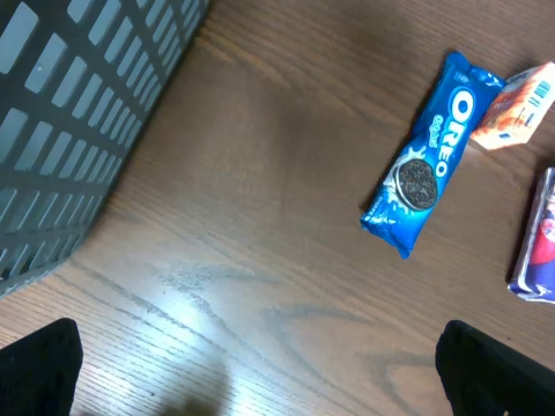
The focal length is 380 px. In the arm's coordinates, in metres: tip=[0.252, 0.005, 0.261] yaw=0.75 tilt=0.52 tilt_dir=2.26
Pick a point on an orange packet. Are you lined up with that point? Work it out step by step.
Orange packet: at (517, 110)
Going straight down, the gripper lands at: (246, 261)
Error right in the image ≈ 0.233 m
Error up in the image ≈ 0.136 m
Image right, in the arm's axes = (cos(yaw), sin(yaw)) = (cos(0.75), sin(0.75)) = (0.732, 0.682)
Image up, in the arm's axes = (-sin(yaw), cos(yaw)) = (-0.682, 0.732)
Move = error right × image right + error up × image up = 0.233 × (0.732, 0.682) + 0.136 × (-0.682, 0.732) = (0.078, 0.258) m
New position = tip + move = (0.252, 0.005) + (0.078, 0.258) = (0.330, 0.263) m
Distance to move = √(0.078² + 0.258²) = 0.270 m
Lined up (within 0.02 m)? 0.270 ≥ 0.02, so no
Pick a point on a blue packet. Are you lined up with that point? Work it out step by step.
Blue packet: at (468, 87)
Going straight down, the gripper lands at: (246, 261)
Error right in the image ≈ 0.207 m
Error up in the image ≈ 0.167 m
Image right, in the arm's axes = (cos(yaw), sin(yaw)) = (cos(0.75), sin(0.75)) = (0.732, 0.682)
Image up, in the arm's axes = (-sin(yaw), cos(yaw)) = (-0.682, 0.732)
Move = error right × image right + error up × image up = 0.207 × (0.732, 0.682) + 0.167 × (-0.682, 0.732) = (0.038, 0.263) m
New position = tip + move = (0.252, 0.005) + (0.038, 0.263) = (0.290, 0.268) m
Distance to move = √(0.038² + 0.263²) = 0.266 m
Lined up (within 0.02 m)? 0.266 ≥ 0.02, so no
